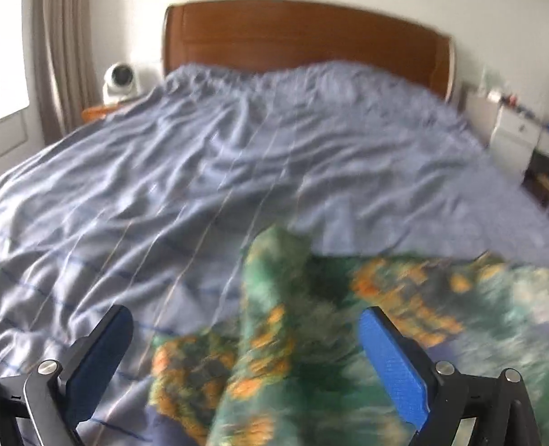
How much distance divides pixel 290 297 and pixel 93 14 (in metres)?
2.352

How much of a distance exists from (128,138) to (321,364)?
67.4 cm

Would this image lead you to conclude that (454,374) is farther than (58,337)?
No

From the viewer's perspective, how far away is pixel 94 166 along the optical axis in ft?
1.530

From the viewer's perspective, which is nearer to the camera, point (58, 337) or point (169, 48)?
point (58, 337)

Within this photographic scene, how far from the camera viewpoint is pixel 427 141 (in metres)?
0.881

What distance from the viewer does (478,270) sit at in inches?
8.95

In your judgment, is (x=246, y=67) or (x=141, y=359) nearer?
(x=141, y=359)

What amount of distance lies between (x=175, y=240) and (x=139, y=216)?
82mm

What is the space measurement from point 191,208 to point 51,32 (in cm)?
191.4

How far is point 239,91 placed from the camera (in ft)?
3.815

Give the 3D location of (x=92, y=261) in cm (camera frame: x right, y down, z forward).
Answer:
(-19.3, 4.1, 25.2)

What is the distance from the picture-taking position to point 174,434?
0.361ft

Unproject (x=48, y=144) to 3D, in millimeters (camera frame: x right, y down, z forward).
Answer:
(-1578, -577, 1437)

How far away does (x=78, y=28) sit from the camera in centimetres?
123.1

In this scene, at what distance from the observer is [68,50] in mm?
1228

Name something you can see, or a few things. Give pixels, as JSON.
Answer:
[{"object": "green-and-orange printed garment", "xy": [269, 363]}]

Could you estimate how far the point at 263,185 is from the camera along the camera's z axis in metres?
0.408
